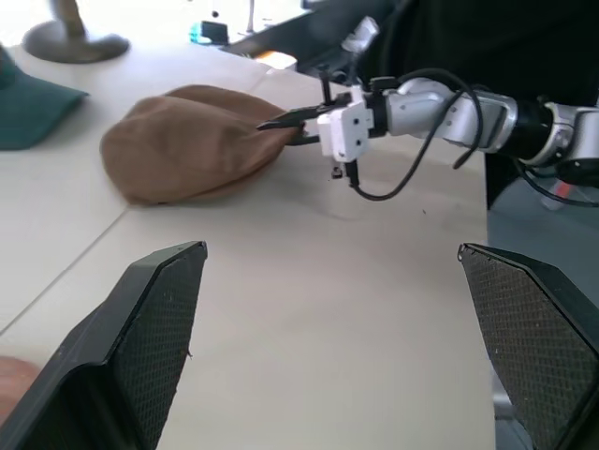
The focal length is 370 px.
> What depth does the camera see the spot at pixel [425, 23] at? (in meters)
Approx. 0.638 m
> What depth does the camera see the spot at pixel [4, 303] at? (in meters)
Approx. 0.301 m
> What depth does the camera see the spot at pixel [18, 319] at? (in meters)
Approx. 0.293 m
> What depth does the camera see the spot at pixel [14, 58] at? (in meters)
Approx. 0.573 m
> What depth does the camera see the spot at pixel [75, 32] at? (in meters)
Approx. 0.613 m
